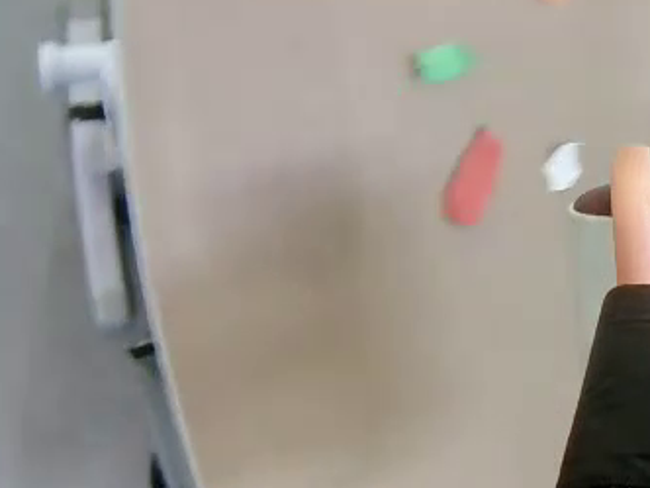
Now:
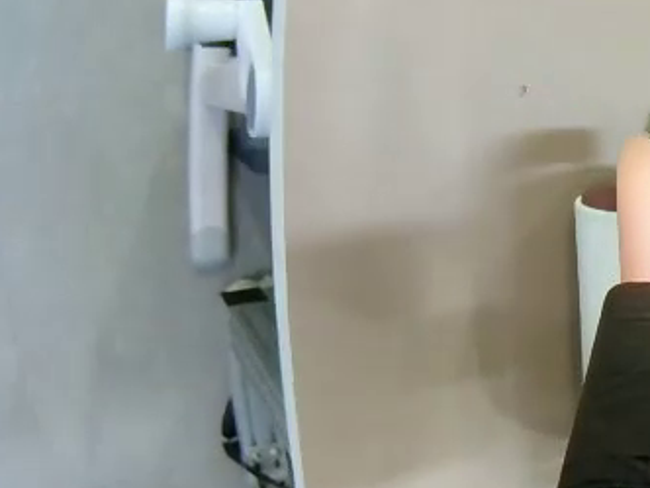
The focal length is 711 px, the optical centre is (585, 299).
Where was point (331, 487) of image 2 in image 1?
[191, 377]
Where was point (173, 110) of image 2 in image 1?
[60, 186]
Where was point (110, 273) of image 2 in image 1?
[23, 349]
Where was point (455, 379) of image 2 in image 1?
[280, 277]
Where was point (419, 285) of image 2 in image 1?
[240, 200]
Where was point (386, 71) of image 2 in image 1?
[196, 40]
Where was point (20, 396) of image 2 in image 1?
out of view
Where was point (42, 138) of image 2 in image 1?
out of view
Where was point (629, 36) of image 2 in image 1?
out of view
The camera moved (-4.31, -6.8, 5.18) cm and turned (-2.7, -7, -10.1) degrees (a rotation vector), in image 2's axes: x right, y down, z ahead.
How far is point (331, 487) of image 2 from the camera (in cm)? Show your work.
Same point in image 1: (191, 377)
Lens distortion: too large to triangulate
Depth ≈ 21.8 cm
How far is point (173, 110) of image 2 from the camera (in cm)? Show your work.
Same point in image 1: (60, 186)
Lens distortion: too large to triangulate
Depth ≈ 87.7 cm
